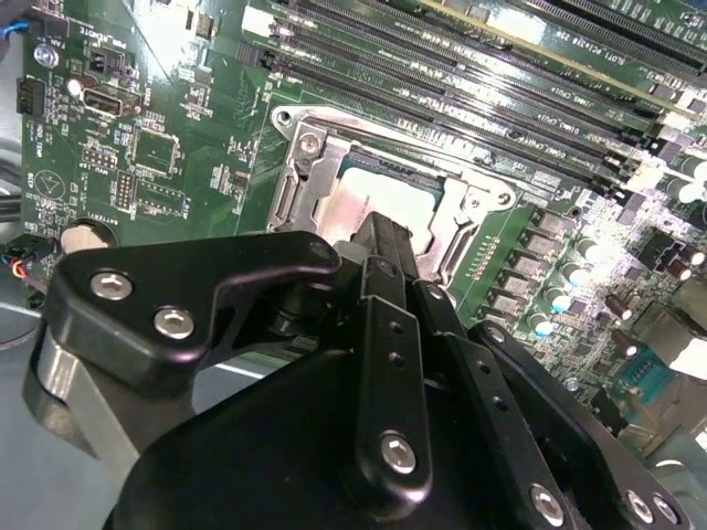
Can you tell me which is farther away, the point at [325, 484] or the point at [392, 247]?
Answer:
point at [392, 247]
Can you tell me which is farther away, the point at [328, 459] or the point at [419, 220]?
Answer:
point at [419, 220]
What's the camera depth reading for the point at [525, 448]? (in cm)
Answer:
7.5
So how far away from us is the point at [46, 322] in this picture? (in cm)
Answer:
6.9
Distance of the point at [325, 484] relative to the point at [62, 296]? (in cm)
Answer:
4.8
